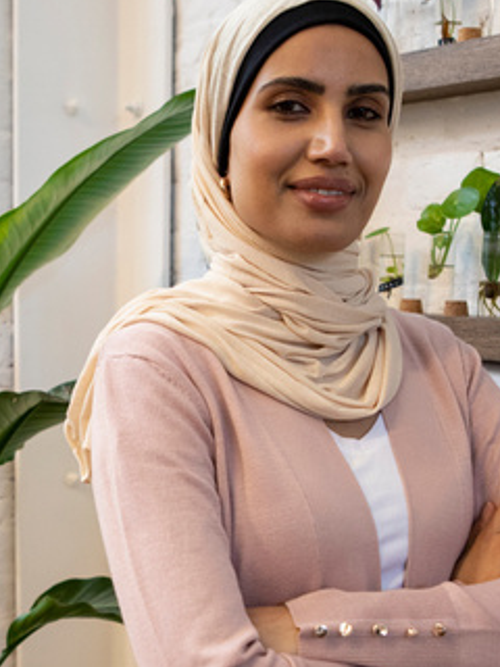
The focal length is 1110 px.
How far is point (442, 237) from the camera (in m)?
1.596
